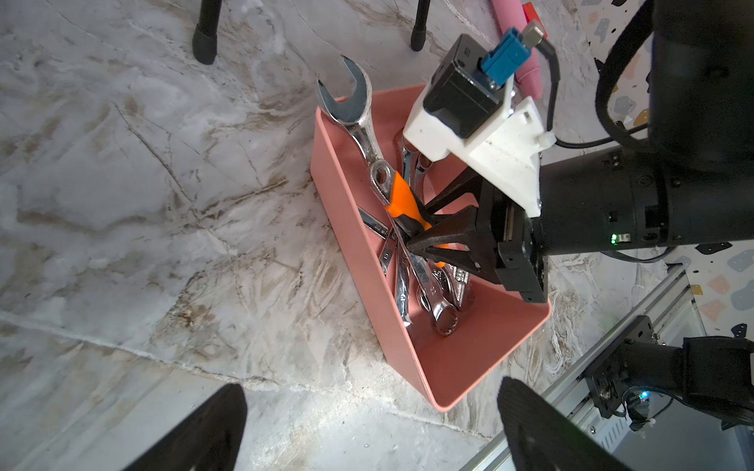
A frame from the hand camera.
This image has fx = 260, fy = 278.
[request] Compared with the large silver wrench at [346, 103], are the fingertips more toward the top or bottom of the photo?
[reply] bottom
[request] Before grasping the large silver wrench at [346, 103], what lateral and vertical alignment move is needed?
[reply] left 1.9 cm, then up 8.8 cm
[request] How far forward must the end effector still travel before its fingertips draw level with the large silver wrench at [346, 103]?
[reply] approx. 14.6 cm
